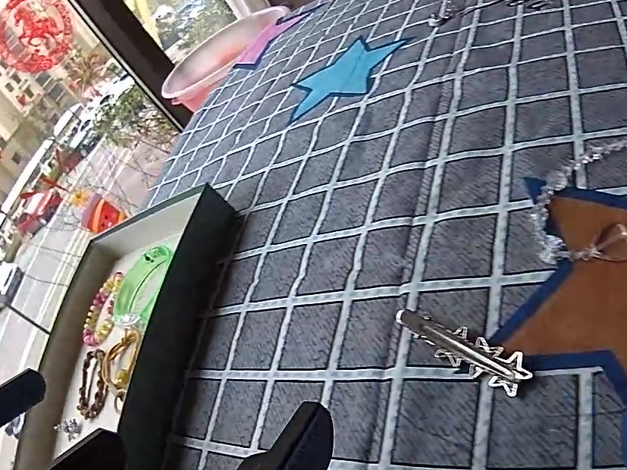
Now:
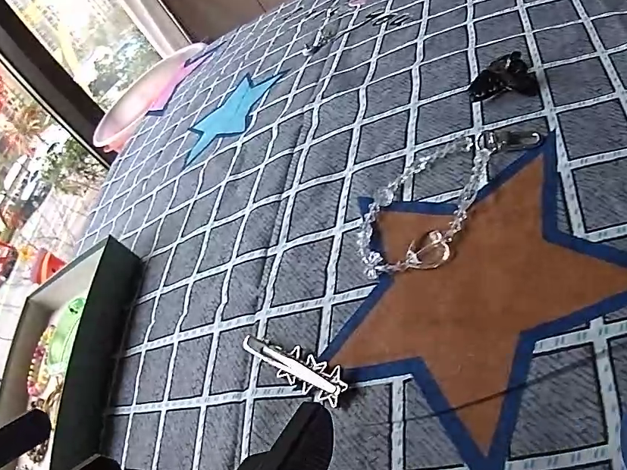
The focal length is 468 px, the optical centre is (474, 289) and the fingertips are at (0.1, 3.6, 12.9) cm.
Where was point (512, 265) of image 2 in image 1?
out of view
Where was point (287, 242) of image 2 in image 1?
[439, 214]
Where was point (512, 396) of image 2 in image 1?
out of view
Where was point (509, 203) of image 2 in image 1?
out of view
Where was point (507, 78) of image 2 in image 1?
out of view
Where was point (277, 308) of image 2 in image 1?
[432, 282]
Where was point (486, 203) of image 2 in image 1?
out of view
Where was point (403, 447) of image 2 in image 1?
[592, 442]
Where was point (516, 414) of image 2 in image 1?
out of view
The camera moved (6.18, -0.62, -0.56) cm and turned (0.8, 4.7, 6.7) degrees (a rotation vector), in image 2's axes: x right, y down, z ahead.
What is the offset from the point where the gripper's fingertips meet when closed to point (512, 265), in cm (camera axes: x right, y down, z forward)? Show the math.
Same point in image 1: out of view, so can't triangulate
Estimated depth ≈ 18.9 cm
Right of the camera = (x - centre x) * depth / focal length = (512 - 474) * 18.9 / 468 = 1.5 cm
Down from the camera = (y - centre y) * depth / focal length = (265 - 289) * 18.9 / 468 = -1.0 cm
Offset = (right, down, depth) - fingertips = (1.5, -1.0, 18.9) - (0.1, 3.6, 12.9) = (1.4, -4.6, 6.0) cm
Would closing now pinch that exact spot? no
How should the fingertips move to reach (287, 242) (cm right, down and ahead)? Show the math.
Same point in image 1: (439, 214)
Lens distortion: too large to triangulate
Estimated depth ≈ 24.6 cm
Right of the camera ≈ -10.5 cm
Down from the camera ≈ -2.6 cm
Offset = (right, down, depth) - fingertips = (-10.5, -2.6, 24.6) - (0.1, 3.6, 12.9) = (-10.6, -6.2, 11.7) cm
Would closing now pinch that exact spot? no
